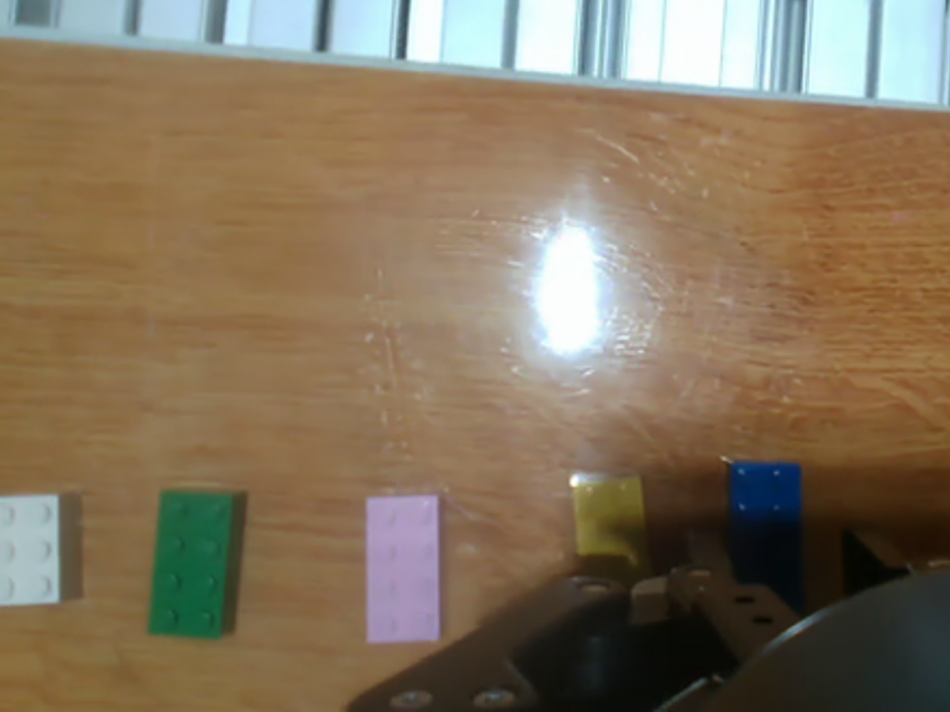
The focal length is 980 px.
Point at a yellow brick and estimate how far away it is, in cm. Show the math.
Pixel: (604, 516)
Endpoints: (608, 477), (608, 555)
Size in the image = 555 - 477 = 78 px
Actual size ≈ 1.8 cm
Depth = focal length · actual size / size in the image = 980 · 1.8 / 78 = 22.6 cm
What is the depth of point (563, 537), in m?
0.231
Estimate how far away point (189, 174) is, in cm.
23.5
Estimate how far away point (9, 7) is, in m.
0.239
